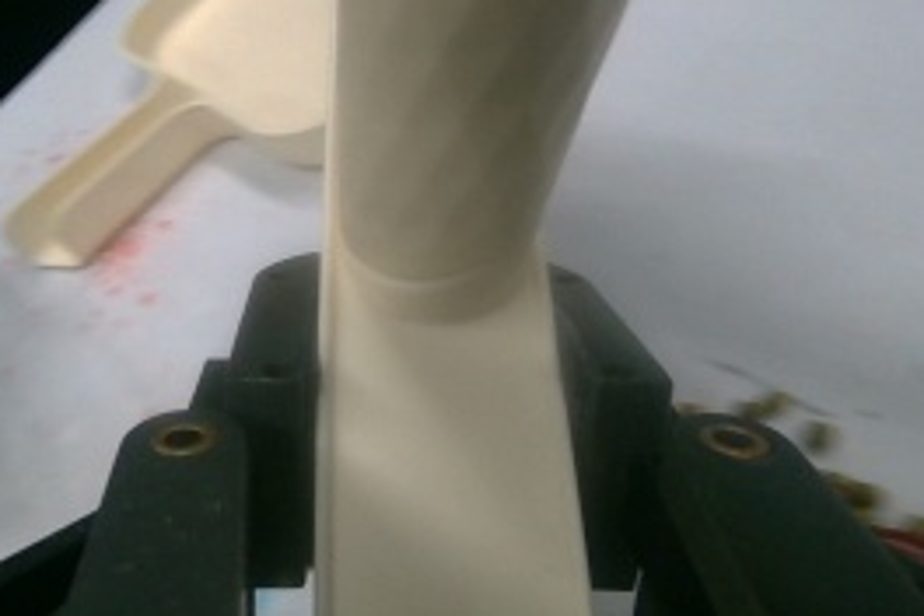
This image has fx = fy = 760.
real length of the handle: 84mm
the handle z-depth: 260mm
